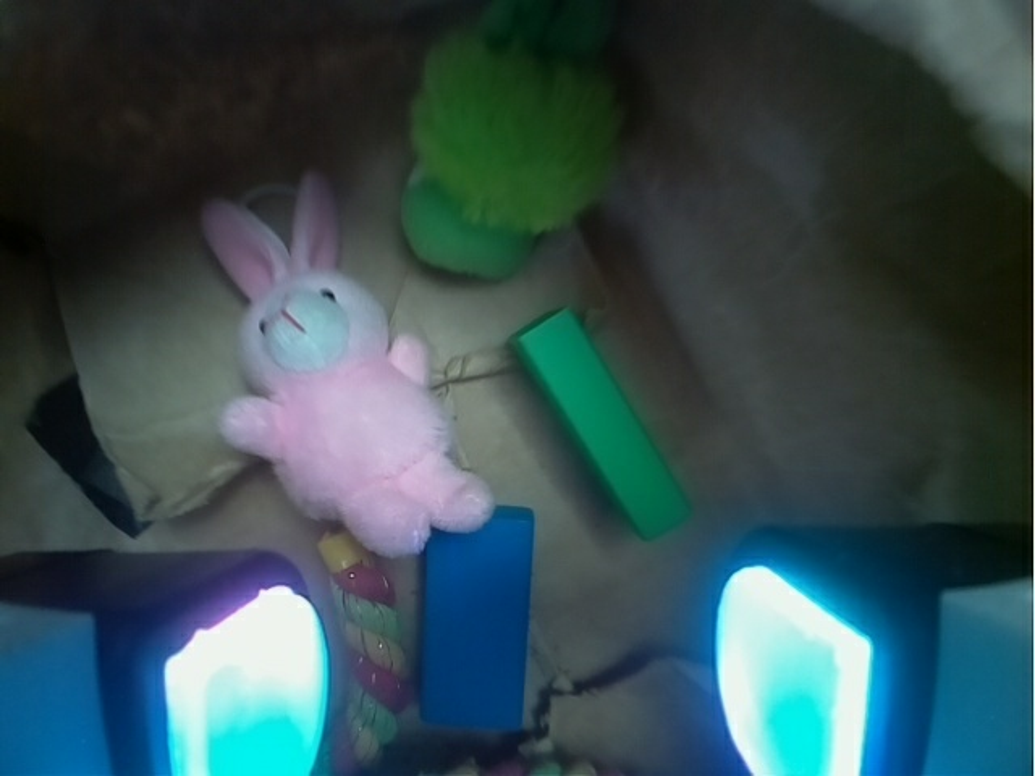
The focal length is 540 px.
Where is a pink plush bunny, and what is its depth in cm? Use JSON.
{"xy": [348, 406], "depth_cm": 12.7}
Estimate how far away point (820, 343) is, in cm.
12.8
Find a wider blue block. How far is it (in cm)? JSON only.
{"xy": [477, 615], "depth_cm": 15.7}
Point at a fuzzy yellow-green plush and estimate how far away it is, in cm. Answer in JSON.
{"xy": [510, 136], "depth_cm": 11.7}
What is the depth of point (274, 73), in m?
0.156
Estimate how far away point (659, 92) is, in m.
0.122
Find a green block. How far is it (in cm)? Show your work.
Location: (602, 421)
Opposite edges: (540, 322), (665, 530)
Span in pixels = √((665 − 540)² + (530 − 322)²) = 243 px
Real span ≈ 6.4 cm
Distance from the camera = focal length × real span ÷ span in pixels = 540 × 6.4 ÷ 243 = 14.2 cm
